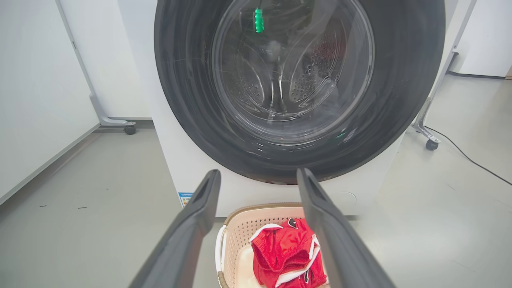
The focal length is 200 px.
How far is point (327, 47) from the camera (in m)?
0.389
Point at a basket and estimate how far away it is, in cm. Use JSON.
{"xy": [246, 220], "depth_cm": 51.8}
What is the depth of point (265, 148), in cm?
46.5
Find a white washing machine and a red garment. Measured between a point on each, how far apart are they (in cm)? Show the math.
White washing machine: pixel (287, 81), depth ≈ 44.2 cm
Red garment: pixel (287, 263), depth ≈ 42.1 cm
Offset across the image ≈ 40.2 cm
Depth offset = 44.2 - 42.1 = 2.1 cm
Total distance = √(offset across the image² + depth offset²) = √(40.2² + 2.1²) = 40.3 cm
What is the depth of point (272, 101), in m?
0.464
